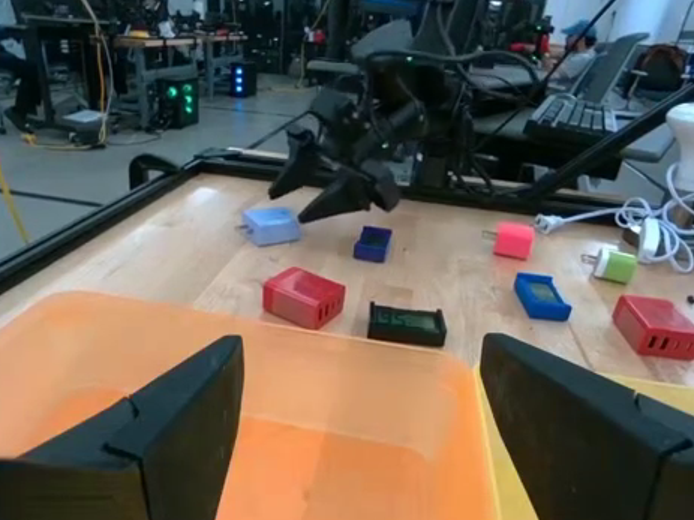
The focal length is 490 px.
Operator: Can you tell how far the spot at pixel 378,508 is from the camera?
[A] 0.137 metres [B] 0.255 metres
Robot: B
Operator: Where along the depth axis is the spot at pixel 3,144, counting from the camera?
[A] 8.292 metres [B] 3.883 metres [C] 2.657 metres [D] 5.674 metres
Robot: B
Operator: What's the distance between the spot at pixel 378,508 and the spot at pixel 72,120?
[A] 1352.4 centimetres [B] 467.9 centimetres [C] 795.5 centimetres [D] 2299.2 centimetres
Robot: B
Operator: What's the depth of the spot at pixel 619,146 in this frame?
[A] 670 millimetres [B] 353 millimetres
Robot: A
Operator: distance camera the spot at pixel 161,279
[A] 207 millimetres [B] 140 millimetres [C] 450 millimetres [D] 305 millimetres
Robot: C
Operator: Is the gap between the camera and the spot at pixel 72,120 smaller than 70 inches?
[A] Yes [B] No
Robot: B
